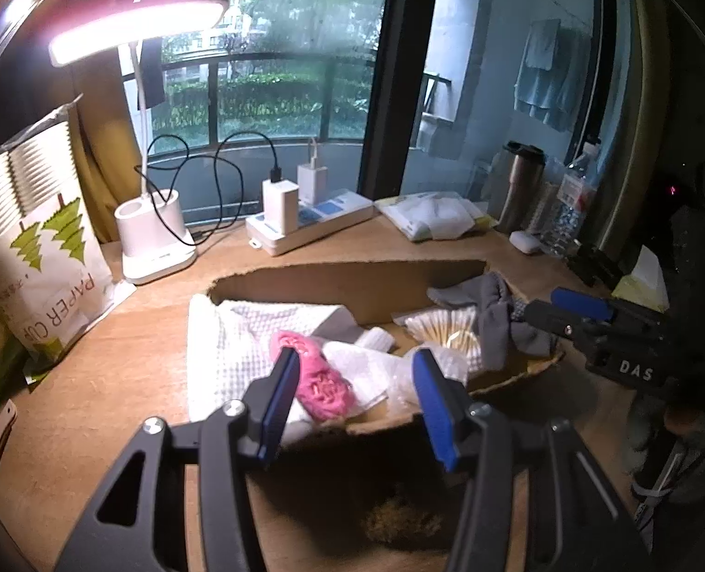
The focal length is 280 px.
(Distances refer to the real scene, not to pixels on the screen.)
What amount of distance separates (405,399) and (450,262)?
0.469 feet

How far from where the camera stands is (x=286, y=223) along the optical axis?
0.33 meters

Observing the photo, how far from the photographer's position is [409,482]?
0.14 metres

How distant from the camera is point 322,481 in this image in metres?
0.16

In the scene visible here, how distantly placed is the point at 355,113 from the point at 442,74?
6.442 ft

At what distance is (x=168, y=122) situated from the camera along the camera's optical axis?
0.34 meters

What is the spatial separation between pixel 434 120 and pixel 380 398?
2.17m

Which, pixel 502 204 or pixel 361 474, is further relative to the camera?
pixel 502 204

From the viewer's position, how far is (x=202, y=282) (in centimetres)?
29.1

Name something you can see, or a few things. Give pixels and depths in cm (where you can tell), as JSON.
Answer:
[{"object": "pink plush toy", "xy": [316, 381], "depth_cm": 16.8}, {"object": "white waffle cloth", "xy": [236, 342], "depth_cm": 16.3}, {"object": "lit desk lamp", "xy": [148, 236], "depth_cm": 27.8}, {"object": "paper-cup bag", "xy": [37, 273]}, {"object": "shallow cardboard box", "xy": [356, 282], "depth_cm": 24.1}]

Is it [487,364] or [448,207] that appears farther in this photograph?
[448,207]

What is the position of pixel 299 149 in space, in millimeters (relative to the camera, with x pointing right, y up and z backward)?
(-100, 260, -490)

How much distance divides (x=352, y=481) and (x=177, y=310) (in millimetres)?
231

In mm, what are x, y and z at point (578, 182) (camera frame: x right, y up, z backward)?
(379, 173, -337)

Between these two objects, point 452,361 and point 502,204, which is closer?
point 452,361

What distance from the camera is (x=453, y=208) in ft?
1.41

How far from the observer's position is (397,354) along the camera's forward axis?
245mm

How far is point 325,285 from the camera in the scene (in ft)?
0.77
